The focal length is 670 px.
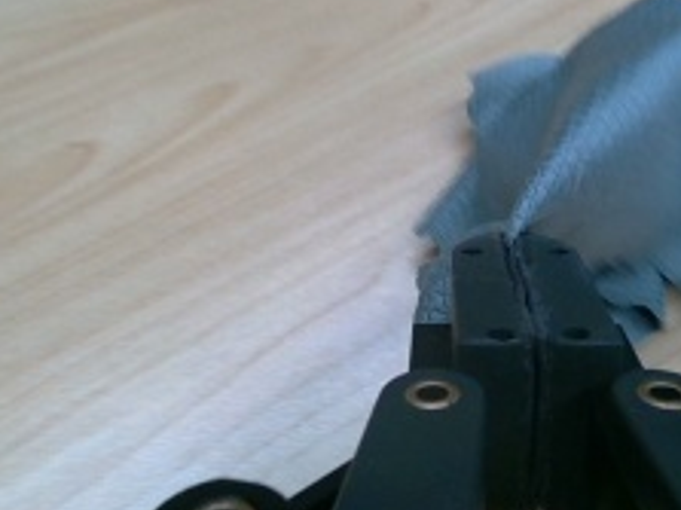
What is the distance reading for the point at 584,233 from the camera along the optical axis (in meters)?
0.16

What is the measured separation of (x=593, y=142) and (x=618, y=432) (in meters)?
0.09

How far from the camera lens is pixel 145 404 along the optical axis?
0.576ft

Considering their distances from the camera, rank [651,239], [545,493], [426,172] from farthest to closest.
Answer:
[426,172], [651,239], [545,493]

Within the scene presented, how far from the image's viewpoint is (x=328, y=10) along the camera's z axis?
26.0cm

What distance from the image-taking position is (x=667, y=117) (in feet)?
0.49

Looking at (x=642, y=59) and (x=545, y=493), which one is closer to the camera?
(x=545, y=493)

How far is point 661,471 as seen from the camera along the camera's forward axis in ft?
0.19

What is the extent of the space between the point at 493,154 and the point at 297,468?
0.10 meters

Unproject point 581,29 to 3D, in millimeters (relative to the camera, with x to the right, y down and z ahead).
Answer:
(94, -89, 247)

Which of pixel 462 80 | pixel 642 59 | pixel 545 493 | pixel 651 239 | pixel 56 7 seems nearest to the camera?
pixel 545 493

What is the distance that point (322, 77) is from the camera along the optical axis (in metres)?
0.24

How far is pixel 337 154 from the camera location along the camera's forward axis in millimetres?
218

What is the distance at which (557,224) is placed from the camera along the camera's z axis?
149 millimetres

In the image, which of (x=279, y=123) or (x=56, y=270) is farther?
(x=279, y=123)

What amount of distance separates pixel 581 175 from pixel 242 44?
15.2cm

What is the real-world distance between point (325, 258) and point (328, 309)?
0.02 meters

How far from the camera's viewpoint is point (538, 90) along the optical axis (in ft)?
0.60

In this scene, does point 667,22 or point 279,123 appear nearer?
point 667,22

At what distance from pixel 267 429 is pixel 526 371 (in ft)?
0.34

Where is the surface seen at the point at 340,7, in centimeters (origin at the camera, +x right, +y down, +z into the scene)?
(0.1, -9.7, 26.2)

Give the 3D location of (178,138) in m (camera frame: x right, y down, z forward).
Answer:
(-0.052, -0.038, 0.226)

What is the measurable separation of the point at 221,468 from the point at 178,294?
52 millimetres
